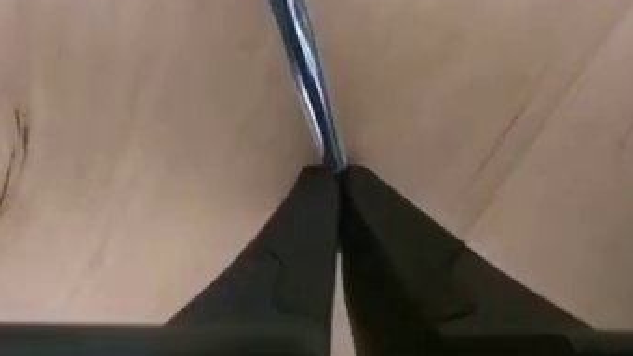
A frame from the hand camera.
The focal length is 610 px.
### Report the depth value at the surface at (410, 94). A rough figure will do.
It's 4 inches away.

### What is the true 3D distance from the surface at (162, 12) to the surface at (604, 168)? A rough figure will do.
My estimate is 3 inches.

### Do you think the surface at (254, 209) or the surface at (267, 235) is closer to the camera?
The surface at (267, 235) sits closer.

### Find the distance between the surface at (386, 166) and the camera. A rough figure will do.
Roughly 4 inches.

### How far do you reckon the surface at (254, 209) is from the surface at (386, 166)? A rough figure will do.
It comes to 1 inch.

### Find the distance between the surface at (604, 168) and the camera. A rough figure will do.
I'd estimate 4 inches.

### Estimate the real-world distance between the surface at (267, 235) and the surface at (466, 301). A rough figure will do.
The distance is about 1 inch.

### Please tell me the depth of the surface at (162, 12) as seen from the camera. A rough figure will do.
I'd say 3 inches.

